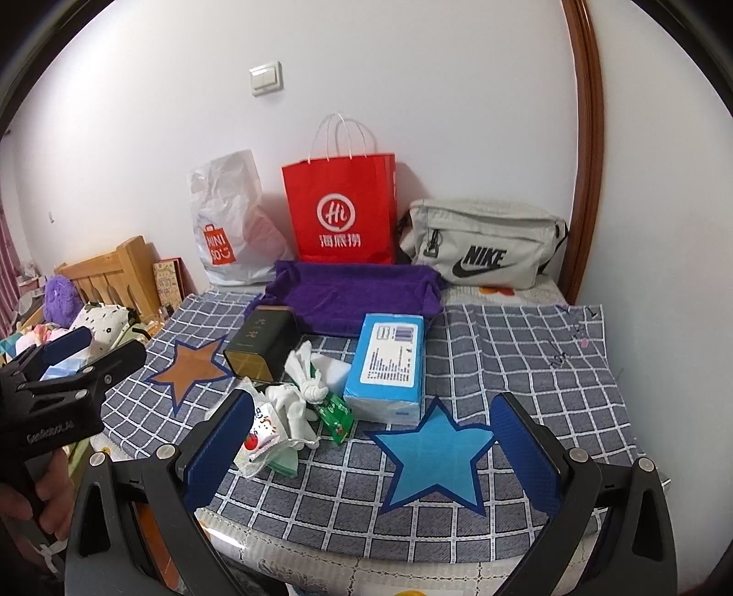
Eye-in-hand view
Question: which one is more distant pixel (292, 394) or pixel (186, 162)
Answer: Pixel (186, 162) lies farther out.

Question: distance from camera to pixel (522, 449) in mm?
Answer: It's 78 millimetres away.

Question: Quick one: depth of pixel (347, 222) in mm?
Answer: Maybe 591 millimetres.

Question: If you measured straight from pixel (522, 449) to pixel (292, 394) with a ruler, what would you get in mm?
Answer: The distance is about 288 millimetres.

